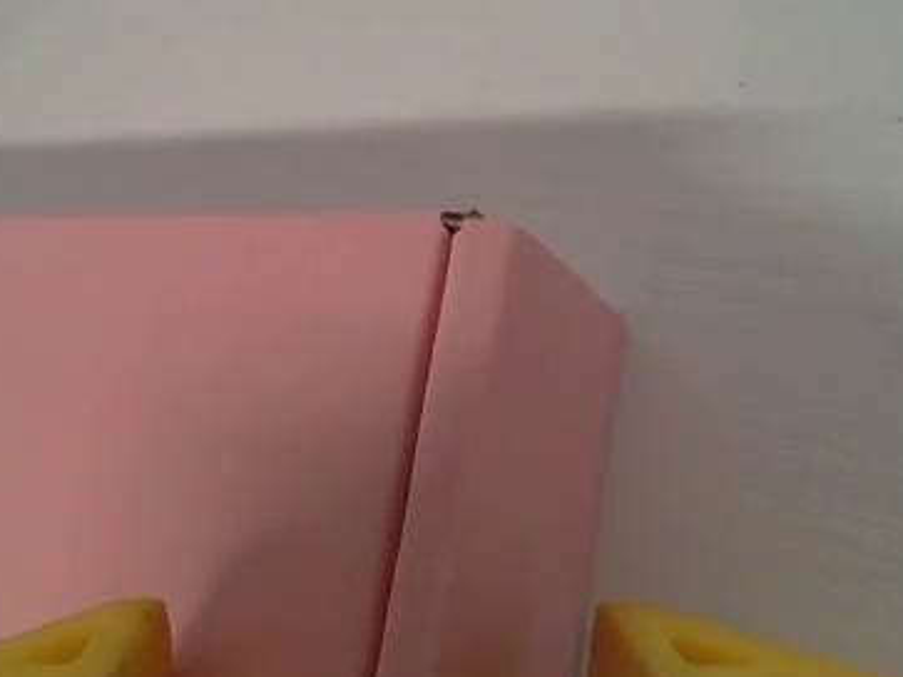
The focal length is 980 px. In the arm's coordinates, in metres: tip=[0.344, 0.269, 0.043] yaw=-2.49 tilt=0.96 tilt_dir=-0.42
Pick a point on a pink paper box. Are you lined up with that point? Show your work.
Pink paper box: pixel (317, 434)
Spot straight below the gripper: (395, 642)
Error right in the picture ≈ -0.002 m
Error up in the picture ≈ 0.019 m
Picture right, in the arm's axes = (cos(yaw), sin(yaw)) = (cos(-2.49), sin(-2.49)) = (-0.795, -0.606)
Picture up, in the arm's axes = (-sin(yaw), cos(yaw)) = (0.606, -0.795)
Move = error right * picture right + error up * picture up = -0.002 * (-0.795, -0.606) + 0.019 * (0.606, -0.795) = (0.013, -0.014) m
New position = tip + move = (0.344, 0.269) + (0.013, -0.014) = (0.357, 0.255) m
Distance to move = sqrt(0.013^2 + (-0.014)^2) = 0.019 m
Lined up (within 0.02 m)? 0.019 < 0.02, so yes
